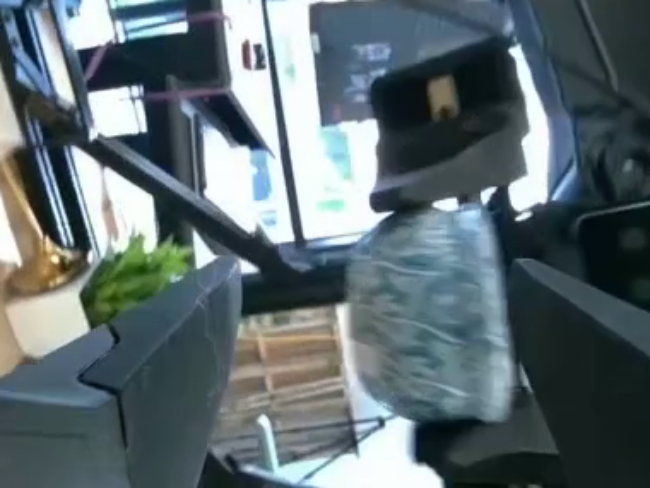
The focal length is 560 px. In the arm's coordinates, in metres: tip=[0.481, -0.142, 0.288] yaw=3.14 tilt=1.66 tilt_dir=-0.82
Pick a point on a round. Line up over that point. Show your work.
Round: at (435, 307)
Where the gripper would land: left of the picture
Error right in the picture: about 0.001 m
Error up in the picture: about 0.034 m
Picture right, in the arm's axes = (cos(yaw), sin(yaw)) = (cos(3.14), sin(3.14)) = (-1.000, 0.002)
Picture up, in the arm's axes = (-sin(yaw), cos(yaw)) = (-0.002, -1.000)
Move = error right * picture right + error up * picture up = 0.001 * (-1.000, 0.002) + 0.034 * (-0.002, -1.000) = (-0.001, -0.034) m
New position = tip + move = (0.481, -0.142) + (-0.001, -0.034) = (0.480, -0.176) m
Length of the move = sqrt((-0.001)^2 + (-0.034)^2) = 0.034 m
Lined up already (within 0.02 m)? 0.034 >= 0.02, so no
